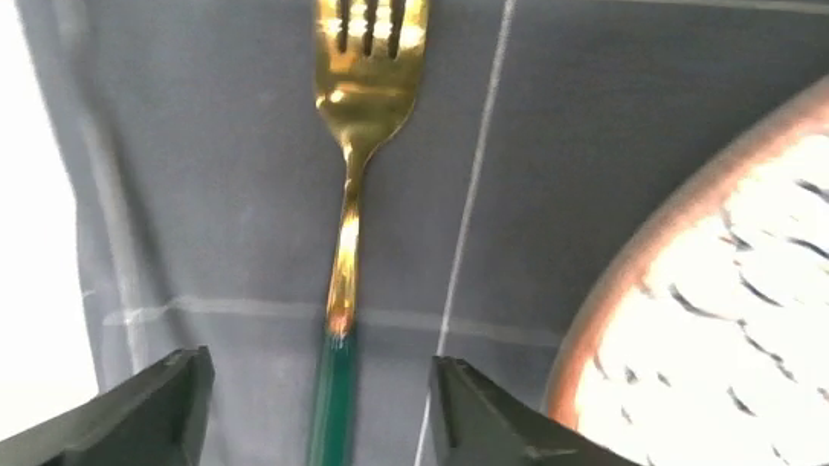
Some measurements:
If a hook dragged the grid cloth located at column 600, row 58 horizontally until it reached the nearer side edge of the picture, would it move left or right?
right
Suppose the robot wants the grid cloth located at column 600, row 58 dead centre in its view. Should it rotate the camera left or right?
right
